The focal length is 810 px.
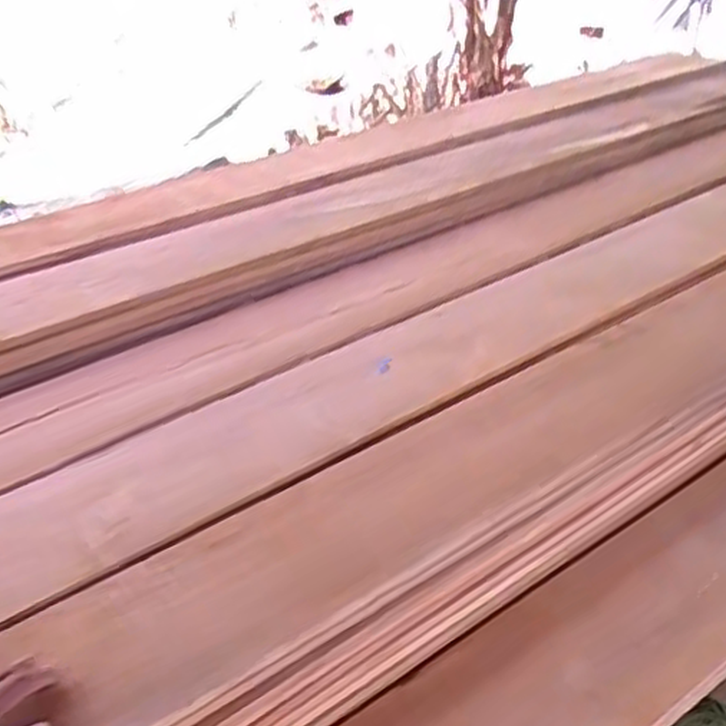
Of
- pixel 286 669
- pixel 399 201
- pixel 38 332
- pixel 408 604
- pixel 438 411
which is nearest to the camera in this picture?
pixel 286 669

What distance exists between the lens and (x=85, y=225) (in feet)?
4.667

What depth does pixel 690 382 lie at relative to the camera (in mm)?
1096

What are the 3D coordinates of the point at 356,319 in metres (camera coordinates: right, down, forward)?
(-0.010, -0.063, 1.235)

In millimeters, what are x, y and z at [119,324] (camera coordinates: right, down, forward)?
(-357, -53, 1203)

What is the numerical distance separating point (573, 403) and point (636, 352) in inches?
6.54

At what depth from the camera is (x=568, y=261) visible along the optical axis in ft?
4.603

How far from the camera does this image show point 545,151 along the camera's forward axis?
5.911ft

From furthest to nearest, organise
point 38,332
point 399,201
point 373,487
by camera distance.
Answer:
point 399,201 > point 38,332 > point 373,487

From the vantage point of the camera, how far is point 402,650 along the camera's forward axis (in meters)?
0.794

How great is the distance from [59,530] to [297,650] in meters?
0.312

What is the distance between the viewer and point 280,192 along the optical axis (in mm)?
1538

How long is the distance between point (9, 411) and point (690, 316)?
0.979 metres

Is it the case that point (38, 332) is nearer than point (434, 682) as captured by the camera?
No

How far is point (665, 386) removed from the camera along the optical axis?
1089 millimetres

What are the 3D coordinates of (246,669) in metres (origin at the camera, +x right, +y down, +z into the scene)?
(-0.103, 0.268, 0.677)

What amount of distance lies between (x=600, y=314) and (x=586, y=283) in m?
0.092

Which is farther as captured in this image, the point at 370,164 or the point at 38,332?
the point at 370,164

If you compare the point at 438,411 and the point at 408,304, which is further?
the point at 408,304

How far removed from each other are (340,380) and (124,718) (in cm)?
55.1

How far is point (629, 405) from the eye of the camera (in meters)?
1.060

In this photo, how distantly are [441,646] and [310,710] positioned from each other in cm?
16.5

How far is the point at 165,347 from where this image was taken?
1.188 meters
